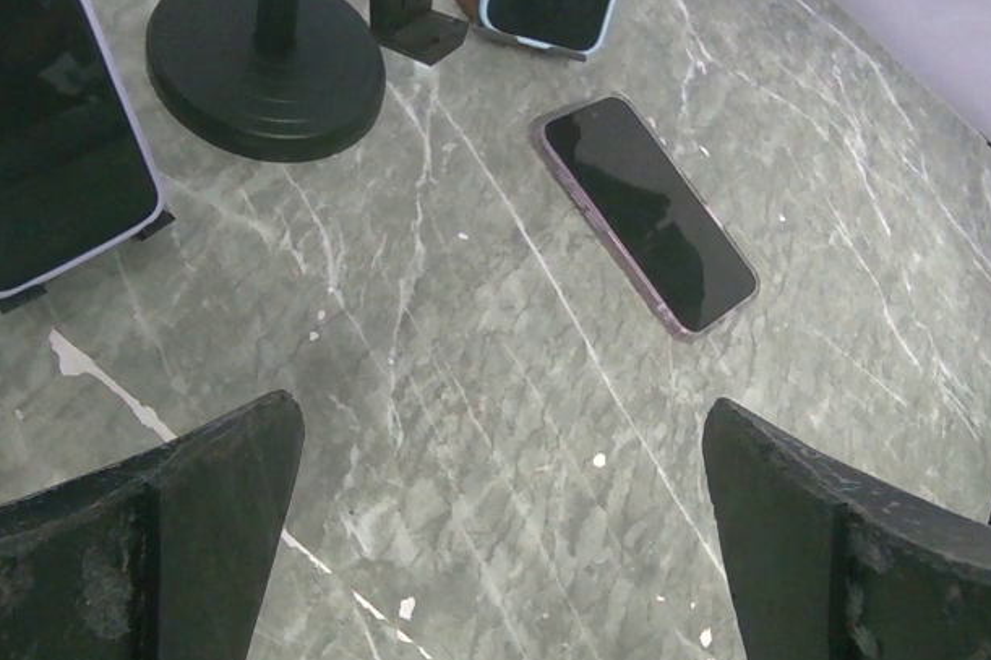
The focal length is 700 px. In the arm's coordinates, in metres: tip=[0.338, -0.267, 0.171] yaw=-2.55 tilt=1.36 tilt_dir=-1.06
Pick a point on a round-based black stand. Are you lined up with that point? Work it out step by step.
Round-based black stand: at (265, 54)
Where the gripper would land if it went straight down: (371, 532)
Offset right in the picture ~ -0.079 m
Offset up in the picture ~ 0.214 m
Picture right, in the arm's axes = (cos(yaw), sin(yaw)) = (cos(-2.55), sin(-2.55)) = (-0.830, -0.558)
Picture up, in the arm's axes = (-sin(yaw), cos(yaw)) = (0.558, -0.830)
Move = offset right * picture right + offset up * picture up = -0.079 * (-0.830, -0.558) + 0.214 * (0.558, -0.830) = (0.185, -0.134) m
New position = tip + move = (0.338, -0.267) + (0.185, -0.134) = (0.523, -0.401) m
Length of the move = sqrt(0.185**2 + (-0.134)**2) = 0.228 m
Lined up (within 0.02 m)? 0.228 >= 0.02, so no
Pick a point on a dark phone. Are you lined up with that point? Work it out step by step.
Dark phone: at (623, 182)
Where the gripper would land if it went straight down: (371, 532)
Offset right in the picture ~ 0.120 m
Offset up in the picture ~ 0.201 m
Picture right, in the arm's axes = (cos(yaw), sin(yaw)) = (cos(-2.55), sin(-2.55)) = (-0.830, -0.558)
Picture up, in the arm's axes = (-sin(yaw), cos(yaw)) = (0.558, -0.830)
Move = offset right * picture right + offset up * picture up = 0.120 * (-0.830, -0.558) + 0.201 * (0.558, -0.830) = (0.013, -0.234) m
New position = tip + move = (0.338, -0.267) + (0.013, -0.234) = (0.351, -0.501) m
Length of the move = sqrt(0.013**2 + (-0.234)**2) = 0.234 m
Lined up (within 0.02 m)? 0.234 >= 0.02, so no
